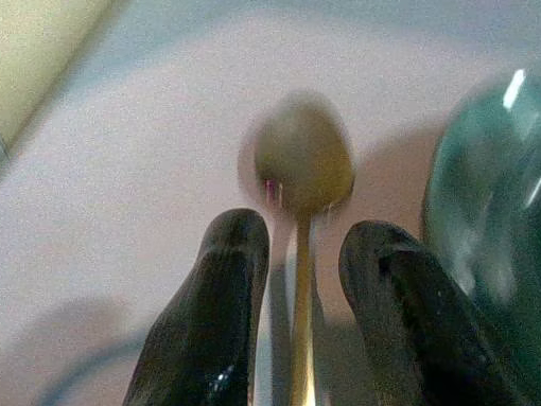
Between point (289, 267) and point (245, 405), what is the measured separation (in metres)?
0.081

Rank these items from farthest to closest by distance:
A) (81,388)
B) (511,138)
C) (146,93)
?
(146,93) → (511,138) → (81,388)

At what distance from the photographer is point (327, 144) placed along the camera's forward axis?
0.606 feet

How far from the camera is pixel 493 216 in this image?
0.147 metres

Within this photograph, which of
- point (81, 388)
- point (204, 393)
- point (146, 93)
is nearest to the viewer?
point (204, 393)

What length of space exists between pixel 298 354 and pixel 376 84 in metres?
0.153

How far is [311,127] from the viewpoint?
19.2 cm

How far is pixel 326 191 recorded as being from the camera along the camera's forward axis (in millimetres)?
167

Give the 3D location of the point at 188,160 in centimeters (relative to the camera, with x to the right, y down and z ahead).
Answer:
(-3.4, -1.7, 17.7)

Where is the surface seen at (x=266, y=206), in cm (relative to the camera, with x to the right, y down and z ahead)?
(-0.1, 0.1, 16.2)

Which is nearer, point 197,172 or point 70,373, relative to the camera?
point 70,373

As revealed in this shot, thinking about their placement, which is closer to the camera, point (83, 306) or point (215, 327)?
point (215, 327)

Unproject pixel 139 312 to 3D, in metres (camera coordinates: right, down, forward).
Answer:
(-0.041, 0.034, 0.134)

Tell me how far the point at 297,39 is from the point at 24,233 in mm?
175

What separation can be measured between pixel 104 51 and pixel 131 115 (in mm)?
56

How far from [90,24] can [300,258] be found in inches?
7.23

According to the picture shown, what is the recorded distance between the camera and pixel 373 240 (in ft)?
0.281

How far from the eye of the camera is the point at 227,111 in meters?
0.199

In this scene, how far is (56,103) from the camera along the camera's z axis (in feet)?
0.638

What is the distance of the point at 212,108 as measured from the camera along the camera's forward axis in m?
0.199

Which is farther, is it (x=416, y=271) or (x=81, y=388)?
(x=81, y=388)

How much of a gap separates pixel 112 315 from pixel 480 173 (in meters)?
0.134

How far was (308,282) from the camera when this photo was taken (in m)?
0.140
